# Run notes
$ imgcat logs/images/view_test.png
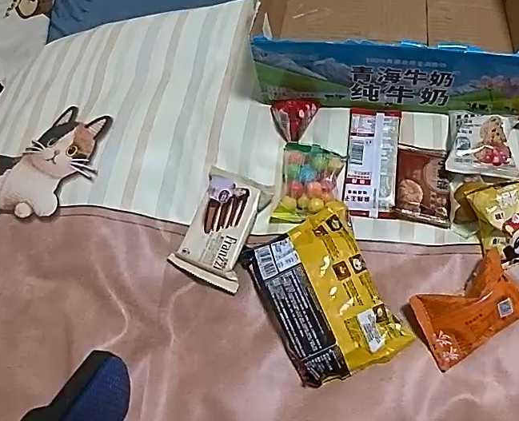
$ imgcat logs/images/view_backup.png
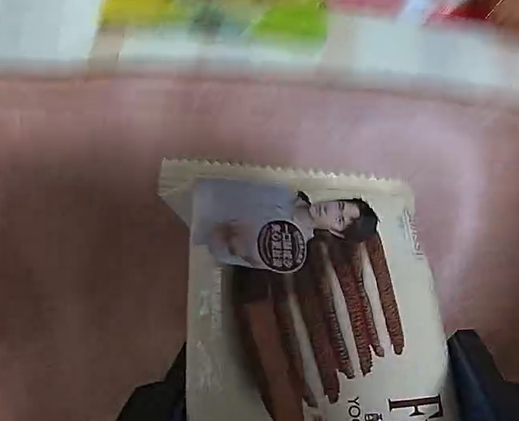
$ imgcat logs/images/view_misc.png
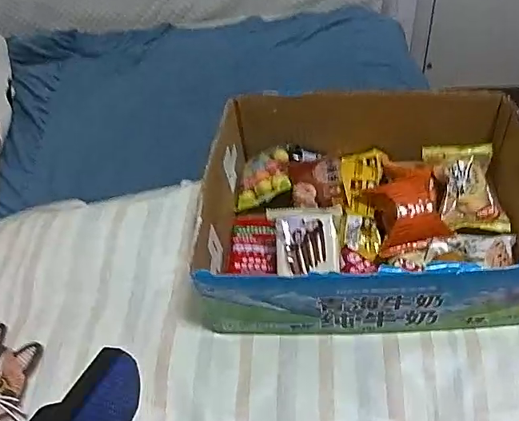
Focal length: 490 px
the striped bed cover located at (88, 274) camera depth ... 52.3 cm
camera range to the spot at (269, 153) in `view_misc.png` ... 59.7 cm
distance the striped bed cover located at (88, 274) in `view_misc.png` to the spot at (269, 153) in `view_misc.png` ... 25.9 cm
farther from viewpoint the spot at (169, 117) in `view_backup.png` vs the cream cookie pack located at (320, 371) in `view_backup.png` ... The spot at (169, 117) in `view_backup.png`
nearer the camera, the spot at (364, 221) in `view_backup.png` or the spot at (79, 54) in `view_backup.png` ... The spot at (364, 221) in `view_backup.png`
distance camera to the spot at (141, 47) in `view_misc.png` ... 155.4 cm
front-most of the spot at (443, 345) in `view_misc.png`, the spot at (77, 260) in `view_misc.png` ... The spot at (443, 345) in `view_misc.png`
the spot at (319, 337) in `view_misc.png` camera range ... 46.4 cm
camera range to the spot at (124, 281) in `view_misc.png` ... 51.9 cm
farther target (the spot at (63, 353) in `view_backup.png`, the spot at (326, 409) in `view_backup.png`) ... The spot at (63, 353) in `view_backup.png`
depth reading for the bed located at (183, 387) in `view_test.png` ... 44.8 cm
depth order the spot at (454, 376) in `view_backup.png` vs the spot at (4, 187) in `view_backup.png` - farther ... The spot at (4, 187) in `view_backup.png`
